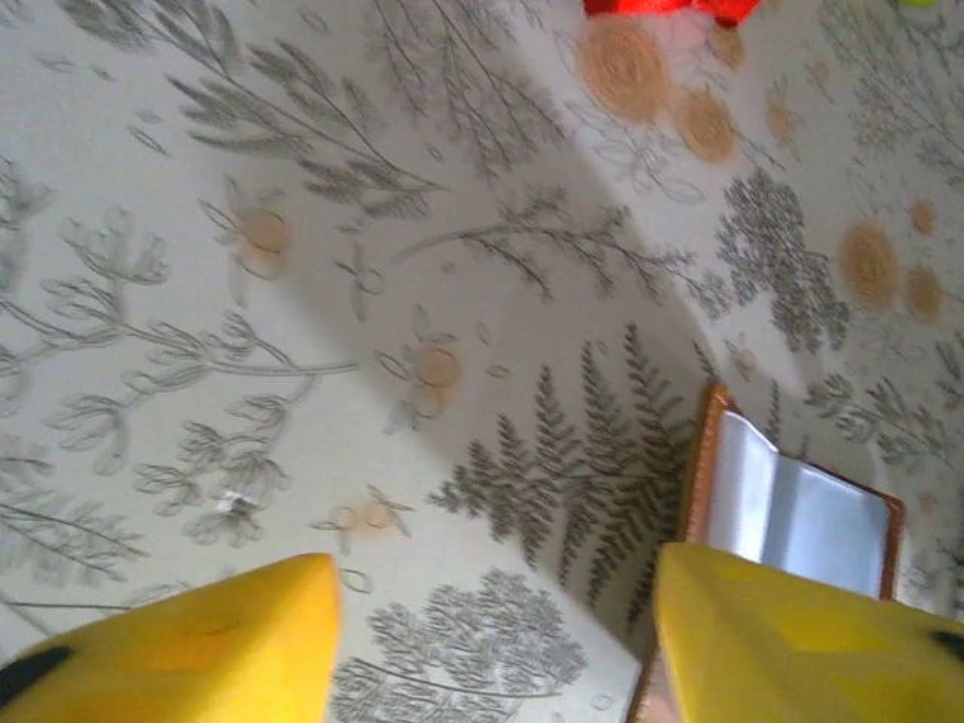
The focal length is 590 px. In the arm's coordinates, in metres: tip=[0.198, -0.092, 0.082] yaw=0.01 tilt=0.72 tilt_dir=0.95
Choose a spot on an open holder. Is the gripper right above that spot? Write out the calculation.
Open holder: at (791, 514)
Going straight down, the gripper lands at: (373, 517)
Offset right in the picture ≈ 0.152 m
Offset up in the picture ≈ -0.010 m
Picture right, in the arm's axes = (cos(yaw), sin(yaw)) = (cos(0.01), sin(0.01)) = (1.000, 0.010)
Picture up, in the arm's axes = (-sin(yaw), cos(yaw)) = (-0.010, 1.000)
Move = offset right × picture right + offset up × picture up = 0.152 × (1.000, 0.010) + (-0.010) × (-0.010, 1.000) = (0.152, -0.008) m
Target = tip + move = (0.198, -0.092) + (0.152, -0.008) = (0.350, -0.100) m
Length of the move = √(0.152² + (-0.008)²) = 0.152 m
Lined up (within 0.02 m)? 0.152 ≥ 0.02, so no
